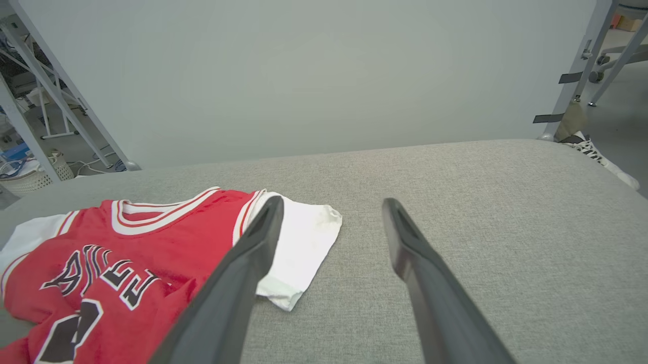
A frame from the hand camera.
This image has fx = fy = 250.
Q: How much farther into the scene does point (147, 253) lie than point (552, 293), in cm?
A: 7.2 cm
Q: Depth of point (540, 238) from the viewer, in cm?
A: 24.0 cm
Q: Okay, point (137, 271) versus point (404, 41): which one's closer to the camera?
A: point (137, 271)
